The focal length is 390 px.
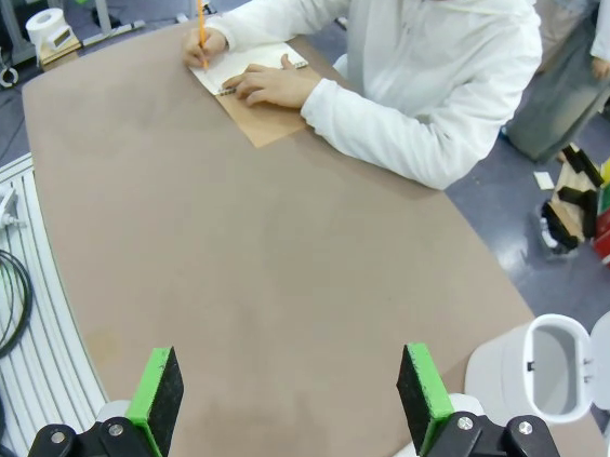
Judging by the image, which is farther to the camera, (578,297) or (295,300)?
(578,297)

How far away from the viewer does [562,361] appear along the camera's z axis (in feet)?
1.44

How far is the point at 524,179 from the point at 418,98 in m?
1.64

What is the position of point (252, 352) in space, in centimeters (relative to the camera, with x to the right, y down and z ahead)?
(-6.5, 15.4, 46.9)

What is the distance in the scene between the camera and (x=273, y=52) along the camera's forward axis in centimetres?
74.7

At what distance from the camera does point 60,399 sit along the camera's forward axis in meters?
0.50

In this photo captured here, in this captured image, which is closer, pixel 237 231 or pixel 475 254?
pixel 237 231

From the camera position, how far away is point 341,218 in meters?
0.58

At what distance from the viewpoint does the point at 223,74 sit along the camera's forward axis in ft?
2.28

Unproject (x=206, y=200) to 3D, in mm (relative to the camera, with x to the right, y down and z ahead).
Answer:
(-144, -42, 563)

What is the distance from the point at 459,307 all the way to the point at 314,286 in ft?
0.72

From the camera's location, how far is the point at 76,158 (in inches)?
22.23

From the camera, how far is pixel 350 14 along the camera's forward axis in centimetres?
74.9

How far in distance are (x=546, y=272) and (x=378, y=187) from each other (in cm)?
155.2

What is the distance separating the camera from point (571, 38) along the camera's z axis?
1.36m

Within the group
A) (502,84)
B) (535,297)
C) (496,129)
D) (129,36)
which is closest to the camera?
(502,84)

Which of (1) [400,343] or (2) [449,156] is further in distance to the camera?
(2) [449,156]

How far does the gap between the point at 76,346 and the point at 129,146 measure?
0.34 meters

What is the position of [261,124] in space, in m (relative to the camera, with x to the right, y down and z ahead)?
(-0.073, -0.176, 0.648)

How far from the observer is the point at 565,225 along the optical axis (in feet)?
5.50

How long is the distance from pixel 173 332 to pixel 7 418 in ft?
1.26

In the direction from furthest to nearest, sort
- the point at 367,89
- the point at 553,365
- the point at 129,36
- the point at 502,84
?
the point at 129,36 → the point at 367,89 → the point at 502,84 → the point at 553,365

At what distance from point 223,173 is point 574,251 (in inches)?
75.15
